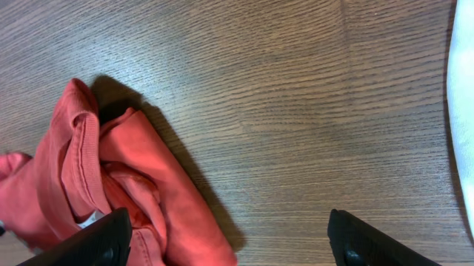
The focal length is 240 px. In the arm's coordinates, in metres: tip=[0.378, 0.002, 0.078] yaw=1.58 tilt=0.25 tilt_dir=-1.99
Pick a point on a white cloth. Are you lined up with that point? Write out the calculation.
White cloth: pixel (460, 84)
Where the gripper would land: (263, 142)
Offset right in the picture ≈ 0.109 m
Offset up in the picture ≈ 0.047 m
Picture right, in the arm's axes = (cos(yaw), sin(yaw)) = (cos(1.58), sin(1.58)) = (-0.009, 1.000)
Picture up, in the arm's axes = (-sin(yaw), cos(yaw)) = (-1.000, -0.009)
Move = offset right · picture right + offset up · picture up = 0.109 · (-0.009, 1.000) + 0.047 · (-1.000, -0.009) = (-0.048, 0.109) m
Target = tip + move = (0.378, 0.002) + (-0.048, 0.109) = (0.330, 0.111) m
Distance to move = √((-0.048)² + 0.109²) = 0.119 m
Lined up (within 0.02 m)? 0.119 ≥ 0.02, so no
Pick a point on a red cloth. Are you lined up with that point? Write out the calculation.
Red cloth: pixel (102, 168)
Where the gripper would land: (263, 142)
Offset right in the picture ≈ -0.117 m
Offset up in the picture ≈ -0.022 m
Picture right, in the arm's axes = (cos(yaw), sin(yaw)) = (cos(1.58), sin(1.58)) = (-0.009, 1.000)
Picture up, in the arm's axes = (-sin(yaw), cos(yaw)) = (-1.000, -0.009)
Move = offset right · picture right + offset up · picture up = -0.117 · (-0.009, 1.000) + (-0.022) · (-1.000, -0.009) = (0.023, -0.117) m
Target = tip + move = (0.378, 0.002) + (0.023, -0.117) = (0.401, -0.115) m
Distance to move = √(0.023² + (-0.117)²) = 0.119 m
Lined up (within 0.02 m)? 0.119 ≥ 0.02, so no
